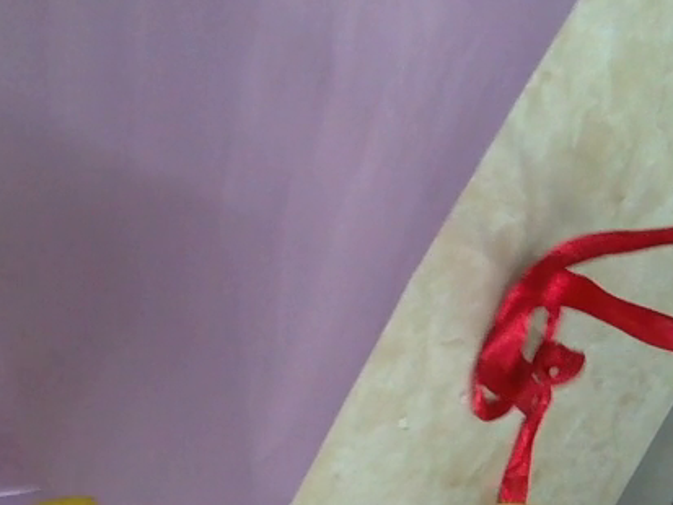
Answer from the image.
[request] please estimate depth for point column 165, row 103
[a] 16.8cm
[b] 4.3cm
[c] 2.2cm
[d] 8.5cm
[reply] a
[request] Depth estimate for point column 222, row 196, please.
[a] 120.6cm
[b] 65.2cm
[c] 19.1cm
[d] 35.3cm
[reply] c
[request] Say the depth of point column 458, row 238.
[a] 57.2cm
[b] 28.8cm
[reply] b
